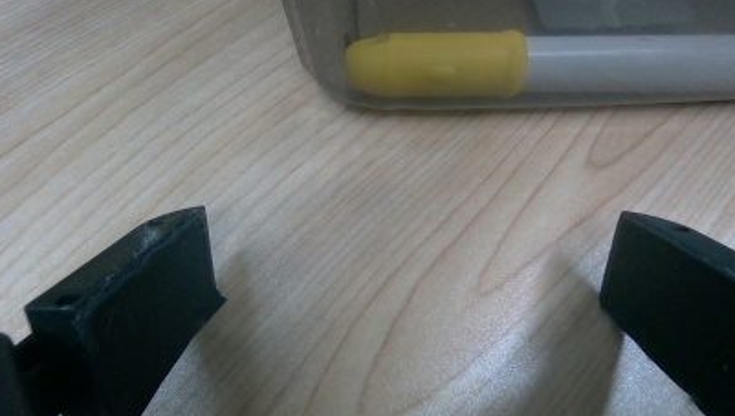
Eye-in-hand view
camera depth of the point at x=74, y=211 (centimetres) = 10.6
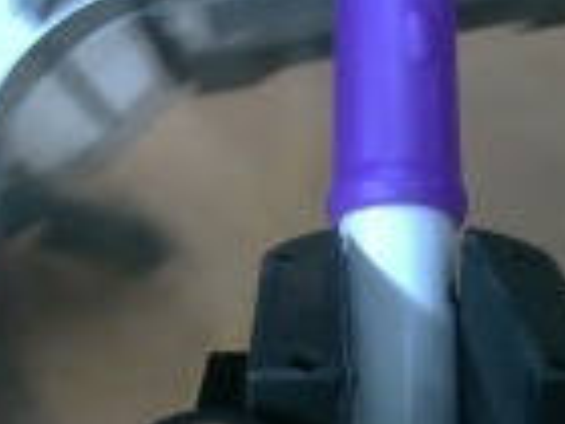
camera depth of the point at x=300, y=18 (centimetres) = 19.1
